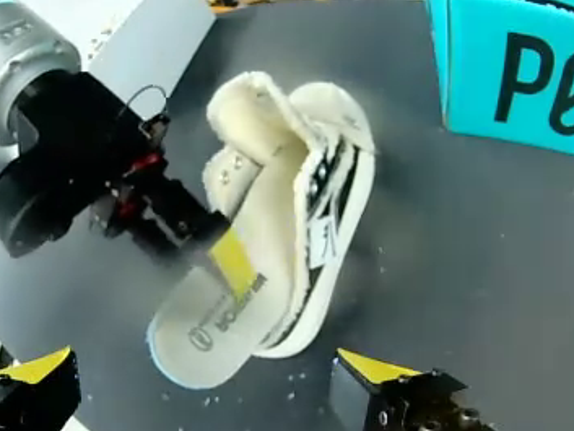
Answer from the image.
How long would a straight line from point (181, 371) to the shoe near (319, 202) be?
14.3 centimetres
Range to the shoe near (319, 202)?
24.0 centimetres
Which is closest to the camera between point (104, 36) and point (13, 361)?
point (104, 36)
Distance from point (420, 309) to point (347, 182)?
11.7 centimetres
